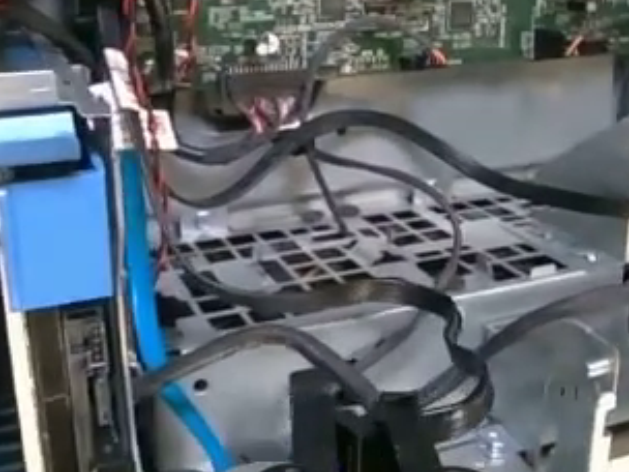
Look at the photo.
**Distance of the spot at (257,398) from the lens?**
0.261 metres

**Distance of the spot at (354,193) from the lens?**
0.359 metres

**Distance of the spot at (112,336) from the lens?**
0.181 metres

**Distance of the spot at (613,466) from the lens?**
0.324 metres

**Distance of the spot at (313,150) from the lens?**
0.327 metres

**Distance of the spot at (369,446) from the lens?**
0.141 metres

